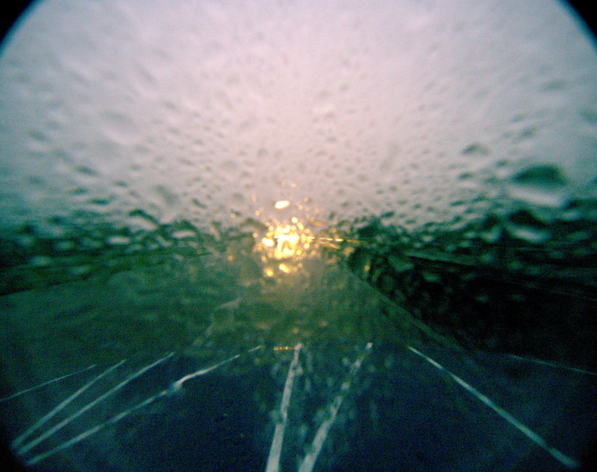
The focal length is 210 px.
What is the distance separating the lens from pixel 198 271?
36.5ft

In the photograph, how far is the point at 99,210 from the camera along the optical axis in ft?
140

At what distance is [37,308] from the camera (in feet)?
18.7

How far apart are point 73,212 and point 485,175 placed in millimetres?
63750

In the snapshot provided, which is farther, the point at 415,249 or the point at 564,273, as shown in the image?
the point at 415,249

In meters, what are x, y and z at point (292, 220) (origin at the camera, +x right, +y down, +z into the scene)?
(-0.14, -0.36, 4.28)

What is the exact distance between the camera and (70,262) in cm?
2844

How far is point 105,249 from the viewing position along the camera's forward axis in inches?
1899

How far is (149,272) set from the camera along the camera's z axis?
11498mm

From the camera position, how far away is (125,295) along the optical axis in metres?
6.69

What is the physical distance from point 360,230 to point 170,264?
191ft

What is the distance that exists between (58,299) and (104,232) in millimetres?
48561

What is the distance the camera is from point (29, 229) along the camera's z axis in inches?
1721

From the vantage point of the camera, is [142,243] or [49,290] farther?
[142,243]

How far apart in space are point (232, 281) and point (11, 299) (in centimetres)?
698

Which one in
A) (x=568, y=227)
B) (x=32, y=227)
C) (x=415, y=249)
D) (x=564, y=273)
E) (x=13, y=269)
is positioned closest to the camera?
(x=564, y=273)

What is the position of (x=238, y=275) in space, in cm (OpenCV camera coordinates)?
(-276, 168, 942)

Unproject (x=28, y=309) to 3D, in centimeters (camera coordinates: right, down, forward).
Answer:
(-732, 191, 566)

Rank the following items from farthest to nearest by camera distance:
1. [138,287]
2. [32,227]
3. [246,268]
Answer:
[32,227], [246,268], [138,287]

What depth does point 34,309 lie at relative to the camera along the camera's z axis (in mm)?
5663

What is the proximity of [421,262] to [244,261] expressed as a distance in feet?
37.3

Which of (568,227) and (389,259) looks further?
(568,227)

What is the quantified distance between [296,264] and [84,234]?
47752 mm
